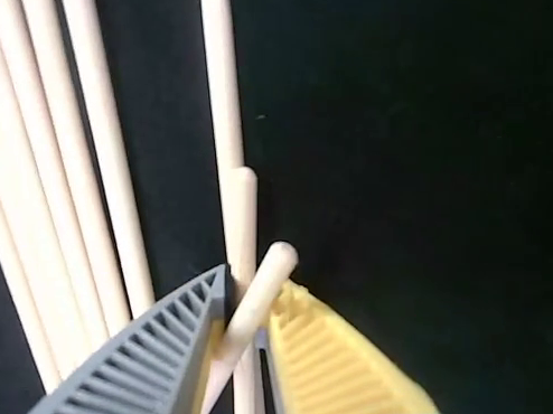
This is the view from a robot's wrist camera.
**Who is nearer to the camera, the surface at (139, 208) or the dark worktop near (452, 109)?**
The dark worktop near (452, 109)

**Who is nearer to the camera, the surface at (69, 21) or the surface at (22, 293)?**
The surface at (69, 21)

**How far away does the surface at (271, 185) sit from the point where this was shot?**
123mm

